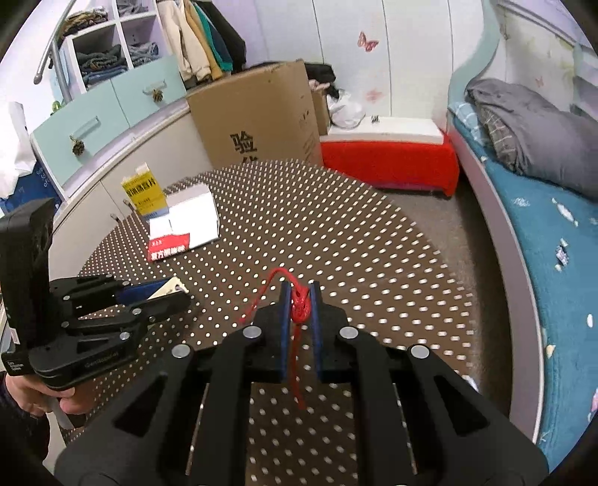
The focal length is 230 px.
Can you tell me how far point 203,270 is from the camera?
0.230 metres

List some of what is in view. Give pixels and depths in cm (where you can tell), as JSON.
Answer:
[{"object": "tag", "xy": [165, 290]}, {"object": "knotted red string", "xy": [300, 312]}, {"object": "blue sheet", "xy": [542, 232]}, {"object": "red bench", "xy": [389, 161], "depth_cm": 113.3}, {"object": "large cardboard carton", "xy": [262, 120], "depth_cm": 79.8}]

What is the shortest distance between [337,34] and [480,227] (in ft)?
4.491

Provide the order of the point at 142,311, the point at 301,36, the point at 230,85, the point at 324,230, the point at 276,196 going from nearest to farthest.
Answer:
the point at 142,311
the point at 324,230
the point at 276,196
the point at 230,85
the point at 301,36

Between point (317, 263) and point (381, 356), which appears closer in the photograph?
point (381, 356)

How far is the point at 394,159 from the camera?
1.116m

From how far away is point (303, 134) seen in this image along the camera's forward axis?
89.3 cm

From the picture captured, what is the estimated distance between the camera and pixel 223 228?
27.2 centimetres

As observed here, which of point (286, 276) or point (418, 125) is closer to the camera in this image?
point (286, 276)

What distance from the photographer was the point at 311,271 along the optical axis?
204 millimetres

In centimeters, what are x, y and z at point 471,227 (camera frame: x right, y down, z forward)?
(92.9, -1.6, 100.5)

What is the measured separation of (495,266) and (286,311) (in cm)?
119.7

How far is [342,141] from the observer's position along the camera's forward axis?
3.822 ft

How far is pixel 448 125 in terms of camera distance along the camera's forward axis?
113.8 centimetres

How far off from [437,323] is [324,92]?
48.73 inches

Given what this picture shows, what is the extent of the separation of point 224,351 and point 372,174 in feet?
4.208

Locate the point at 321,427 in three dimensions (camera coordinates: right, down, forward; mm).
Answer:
(14, 130, 110)

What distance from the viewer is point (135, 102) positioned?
2.114 ft
